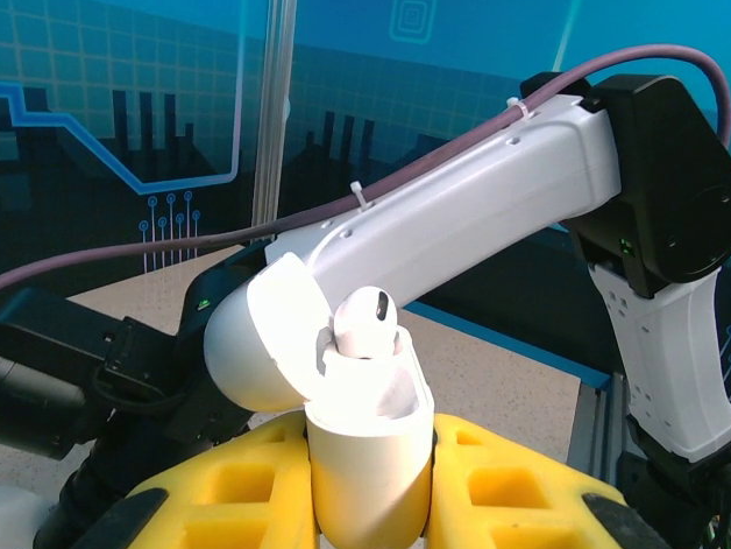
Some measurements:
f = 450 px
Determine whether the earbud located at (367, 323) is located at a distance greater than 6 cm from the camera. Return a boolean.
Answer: True
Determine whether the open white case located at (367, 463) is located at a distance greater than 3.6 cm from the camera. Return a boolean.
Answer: True
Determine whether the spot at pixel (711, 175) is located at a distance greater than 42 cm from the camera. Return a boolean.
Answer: False
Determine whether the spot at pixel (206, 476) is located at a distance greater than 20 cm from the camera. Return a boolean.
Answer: False
